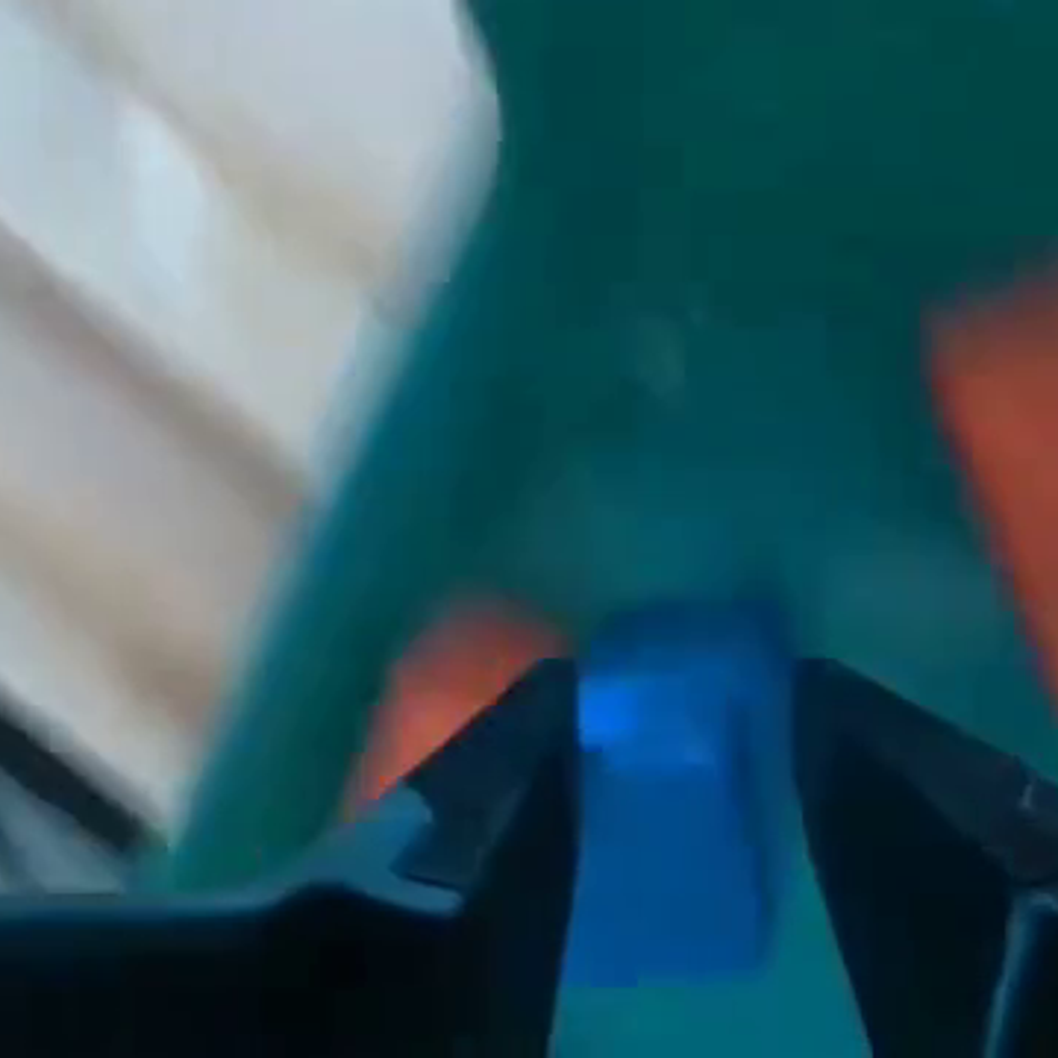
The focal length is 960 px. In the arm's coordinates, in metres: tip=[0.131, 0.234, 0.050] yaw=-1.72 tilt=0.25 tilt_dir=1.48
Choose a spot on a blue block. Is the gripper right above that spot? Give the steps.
Blue block: at (668, 771)
Spot straight below the gripper: (760, 522)
Gap right in the image ≈ -0.003 m
Gap up in the image ≈ -0.009 m
Image right, in the arm's axes = (cos(yaw), sin(yaw)) = (cos(-1.72), sin(-1.72)) = (-0.149, -0.989)
Image up, in the arm's axes = (-sin(yaw), cos(yaw)) = (0.989, -0.149)
Move = gap right * image right + gap up * image up = -0.003 * (-0.149, -0.989) + (-0.009) * (0.989, -0.149) = (-0.008, 0.004) m
Target = tip + move = (0.131, 0.234) + (-0.008, 0.004) = (0.123, 0.238) m
Length of the move = sqrt((-0.008)^2 + 0.004^2) = 0.009 m
Lined up (within 0.02 m)? 0.009 < 0.02, so yes
